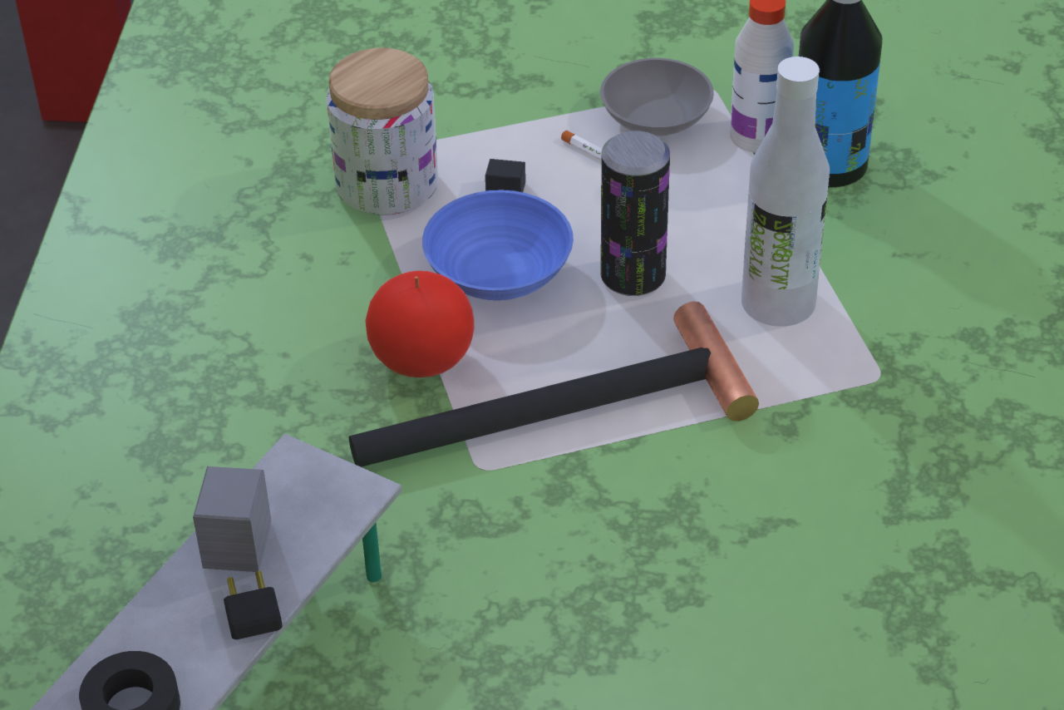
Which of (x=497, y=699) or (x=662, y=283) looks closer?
(x=497, y=699)

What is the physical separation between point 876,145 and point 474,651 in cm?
64.4

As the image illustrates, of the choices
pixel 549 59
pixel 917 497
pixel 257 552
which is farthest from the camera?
pixel 549 59

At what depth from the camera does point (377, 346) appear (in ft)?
5.411

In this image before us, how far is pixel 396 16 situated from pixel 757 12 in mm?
398

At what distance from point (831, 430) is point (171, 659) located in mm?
537

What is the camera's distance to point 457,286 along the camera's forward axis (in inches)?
65.55

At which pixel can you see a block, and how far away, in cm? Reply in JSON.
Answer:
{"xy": [505, 175], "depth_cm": 182.1}

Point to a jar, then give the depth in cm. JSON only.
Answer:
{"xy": [382, 131], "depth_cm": 175.4}

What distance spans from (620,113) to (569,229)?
0.198 m

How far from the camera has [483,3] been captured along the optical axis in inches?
80.34

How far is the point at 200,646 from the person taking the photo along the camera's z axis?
55.34 inches

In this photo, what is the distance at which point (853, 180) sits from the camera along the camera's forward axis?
6.044 ft

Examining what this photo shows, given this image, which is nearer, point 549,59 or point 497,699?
point 497,699

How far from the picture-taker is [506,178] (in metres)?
1.821

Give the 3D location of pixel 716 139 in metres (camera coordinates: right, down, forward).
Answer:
(0.161, -0.188, 1.889)

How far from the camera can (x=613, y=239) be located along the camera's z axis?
1.707 metres

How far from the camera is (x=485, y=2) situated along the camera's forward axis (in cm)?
204.1

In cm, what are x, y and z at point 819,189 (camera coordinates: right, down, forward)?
(21.6, -12.5, 163.0)
